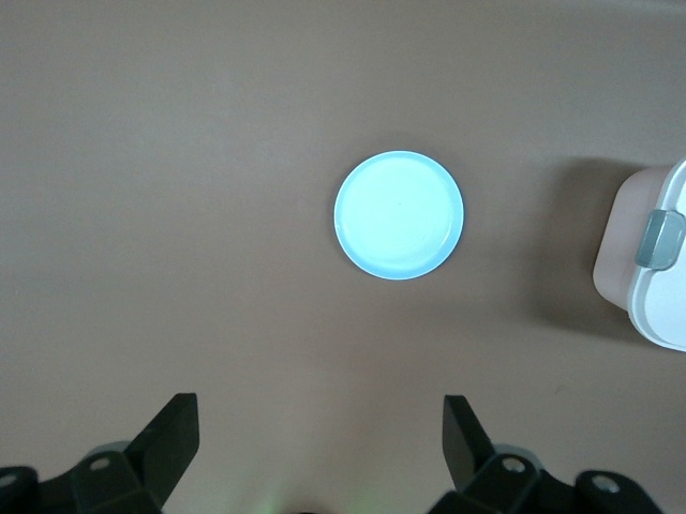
Give me the depth of the surface at [585, 253]. Roughly is fine. Answer: 613 millimeters.
Find out if the surface at [241, 175] is farther than 920 millimeters from the camera Answer: Nope.
Tell me how far into the scene the surface at [124, 25] sits, measured from the camera. Roughly is fine. Answer: 586 millimeters.
In this picture, how far from the camera is the surface at [127, 280]? Roughly is fine. Answer: 652 millimeters.
Distance between the surface at [127, 280] and the surface at [467, 307] please
Roughly is fine. Answer: 534 millimeters.
what is distance of the surface at [23, 65] to the camera
Roughly is fine. Answer: 602 millimeters.
Estimate the true distance between the surface at [314, 65] and the surface at [241, 175]. Roughly is fine. Answer: 188 millimeters.
Distance of the surface at [585, 253] relative to the surface at [124, 25]? Roughly is fine. Answer: 746 millimeters.
